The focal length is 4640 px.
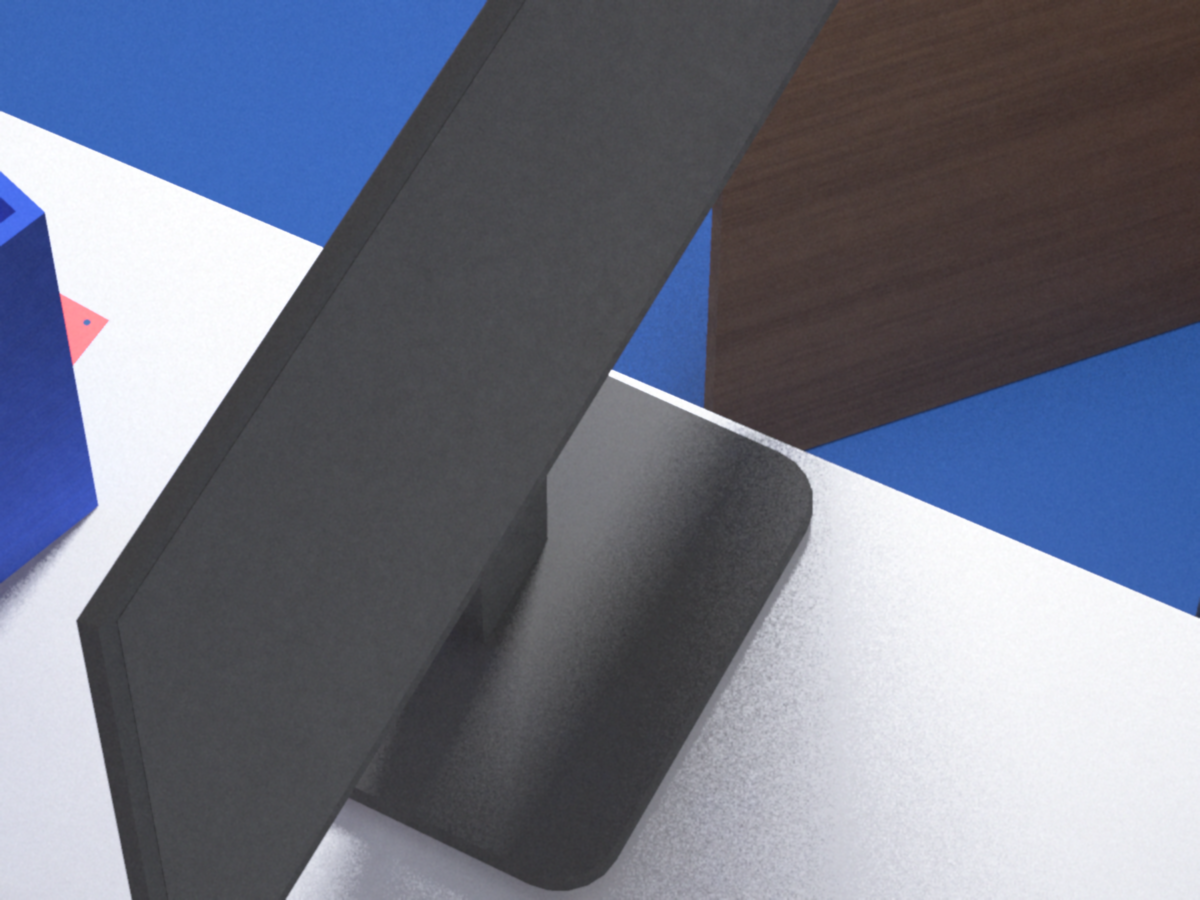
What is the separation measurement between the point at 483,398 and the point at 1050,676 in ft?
1.043

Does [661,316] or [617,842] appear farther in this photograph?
[661,316]

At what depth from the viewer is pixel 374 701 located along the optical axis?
1720 millimetres

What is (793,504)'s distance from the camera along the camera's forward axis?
1.909 metres

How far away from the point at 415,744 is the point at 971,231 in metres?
0.920

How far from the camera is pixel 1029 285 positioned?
2.770 metres

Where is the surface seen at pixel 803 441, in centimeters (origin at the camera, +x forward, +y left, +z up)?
(283.0, -12.4, 0.5)

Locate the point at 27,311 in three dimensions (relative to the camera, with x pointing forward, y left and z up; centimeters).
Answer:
(176.9, 21.8, 5.3)

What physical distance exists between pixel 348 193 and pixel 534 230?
50.93 inches

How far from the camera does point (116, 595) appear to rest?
1.406 m

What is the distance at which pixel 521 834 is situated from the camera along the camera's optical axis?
183.2 centimetres

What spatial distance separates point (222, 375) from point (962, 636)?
13.01 inches

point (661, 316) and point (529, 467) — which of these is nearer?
point (529, 467)

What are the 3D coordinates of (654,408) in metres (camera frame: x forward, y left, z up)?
(1.932, -0.023, 0.017)

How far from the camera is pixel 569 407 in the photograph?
1.803 meters

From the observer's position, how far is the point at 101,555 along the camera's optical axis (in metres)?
1.907

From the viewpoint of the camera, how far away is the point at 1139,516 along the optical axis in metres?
2.819

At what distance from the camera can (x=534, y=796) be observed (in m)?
1.841

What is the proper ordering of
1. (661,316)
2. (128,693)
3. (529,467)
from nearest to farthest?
1. (128,693)
2. (529,467)
3. (661,316)

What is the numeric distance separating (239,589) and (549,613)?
385mm

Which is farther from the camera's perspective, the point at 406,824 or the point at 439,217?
the point at 406,824

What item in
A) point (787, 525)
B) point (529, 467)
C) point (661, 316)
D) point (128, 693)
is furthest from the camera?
point (661, 316)

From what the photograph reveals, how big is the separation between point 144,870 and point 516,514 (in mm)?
303
